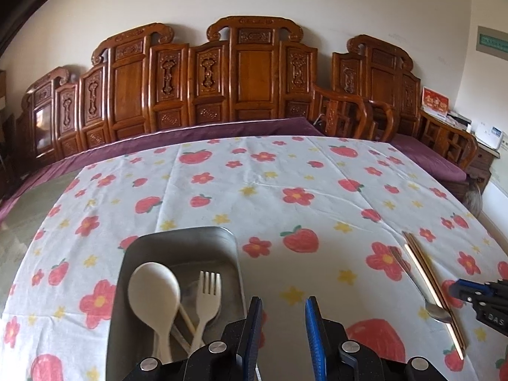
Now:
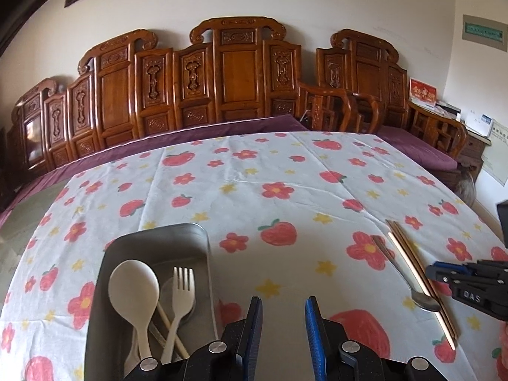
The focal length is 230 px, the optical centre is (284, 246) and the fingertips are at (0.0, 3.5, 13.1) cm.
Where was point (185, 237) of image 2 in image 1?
[211, 241]
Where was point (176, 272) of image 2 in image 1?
[202, 276]
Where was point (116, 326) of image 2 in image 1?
[136, 329]
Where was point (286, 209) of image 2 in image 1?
[307, 215]
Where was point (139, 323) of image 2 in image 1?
[160, 326]
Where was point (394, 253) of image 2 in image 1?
[410, 264]
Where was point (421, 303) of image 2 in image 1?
[434, 314]
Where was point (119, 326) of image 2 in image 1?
[139, 329]
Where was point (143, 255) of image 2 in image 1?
[165, 256]
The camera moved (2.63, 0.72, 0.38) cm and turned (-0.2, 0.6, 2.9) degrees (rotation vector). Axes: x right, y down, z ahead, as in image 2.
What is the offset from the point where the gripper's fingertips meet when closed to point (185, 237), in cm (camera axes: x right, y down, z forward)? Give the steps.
In image 1: (211, 241)
Lens distortion: too large to triangulate
Depth by eye ≈ 23.9 cm
Right of the camera ≈ -11.1 cm
Down from the camera ≈ -1.0 cm
Offset = (right, down, depth) - fingertips = (-11.1, -1.0, 23.9) - (0.0, 3.5, 13.1) = (-11.1, -4.5, 10.8) cm
Would the fingertips close on that exact spot? no
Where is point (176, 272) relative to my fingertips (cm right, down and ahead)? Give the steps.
In image 1: (202, 276)
Lens distortion: too large to triangulate
Depth by eye ≈ 21.0 cm
Right of the camera ≈ -10.8 cm
Down from the camera ≈ 2.6 cm
Offset = (right, down, depth) - fingertips = (-10.8, 2.6, 21.0) - (0.0, 3.5, 13.1) = (-10.8, -0.9, 7.9) cm
Would the fingertips close on that exact spot? no
